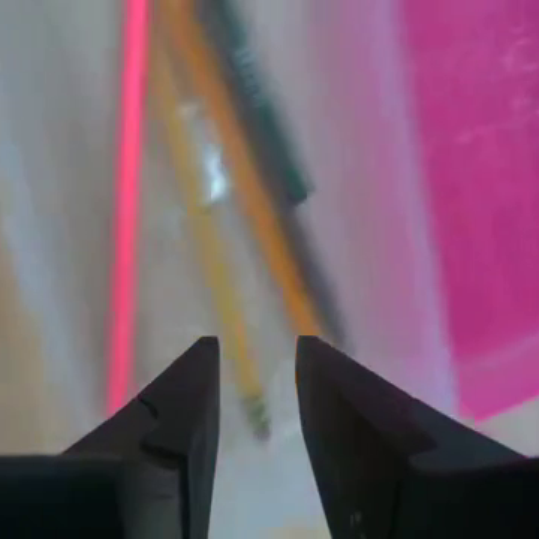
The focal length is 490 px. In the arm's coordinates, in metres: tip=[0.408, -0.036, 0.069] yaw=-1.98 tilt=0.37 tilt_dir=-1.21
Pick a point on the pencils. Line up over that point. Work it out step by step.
Pencils: at (213, 255)
Going straight down, the gripper lands at: (184, 299)
Error right in the picture ≈ 0.012 m
Error up in the picture ≈ 0.016 m
Picture right, in the arm's axes = (cos(yaw), sin(yaw)) = (cos(-1.98), sin(-1.98)) = (-0.398, -0.917)
Picture up, in the arm's axes = (-sin(yaw), cos(yaw)) = (0.917, -0.398)
Move = error right × picture right + error up × picture up = 0.012 × (-0.398, -0.917) + 0.016 × (0.917, -0.398) = (0.010, -0.017) m
New position = tip + move = (0.408, -0.036) + (0.010, -0.017) = (0.418, -0.053) m
Distance to move = √(0.010² + (-0.017)²) = 0.01972 m
Lined up before the move (within 0.02 m)? 0.01972 < 0.02, so yes
